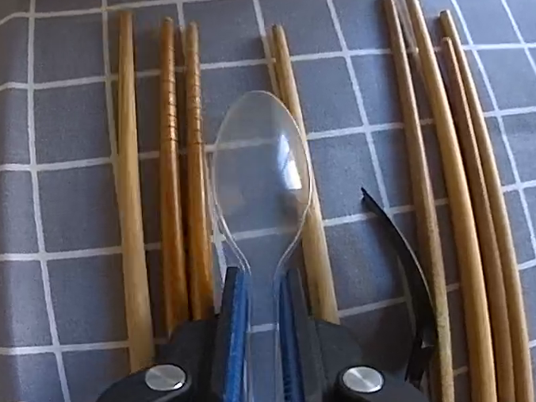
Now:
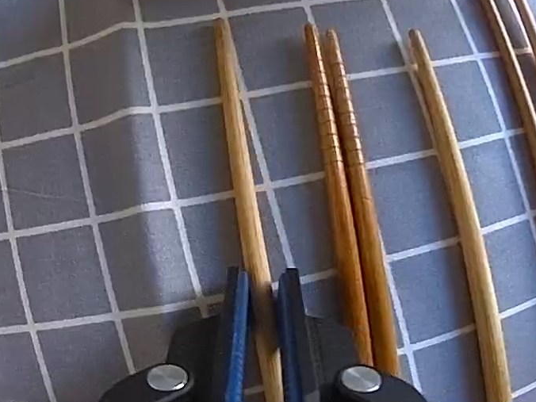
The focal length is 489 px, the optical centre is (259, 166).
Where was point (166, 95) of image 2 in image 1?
[44, 75]
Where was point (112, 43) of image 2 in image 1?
[6, 29]
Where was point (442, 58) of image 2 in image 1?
[306, 53]
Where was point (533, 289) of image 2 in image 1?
[386, 290]
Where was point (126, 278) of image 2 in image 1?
out of view
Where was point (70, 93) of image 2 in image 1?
out of view
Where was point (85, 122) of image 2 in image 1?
out of view
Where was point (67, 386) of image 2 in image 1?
out of view
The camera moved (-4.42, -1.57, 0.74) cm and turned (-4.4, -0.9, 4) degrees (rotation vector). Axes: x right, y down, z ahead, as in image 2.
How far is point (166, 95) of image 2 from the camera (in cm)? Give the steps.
Match in image 1: (44, 75)
Lens distortion: too large to triangulate
Estimated depth ≈ 13.9 cm
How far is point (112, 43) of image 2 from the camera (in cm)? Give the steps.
Match in image 1: (6, 29)
Lens distortion: too large to triangulate
Estimated depth ≈ 14.1 cm
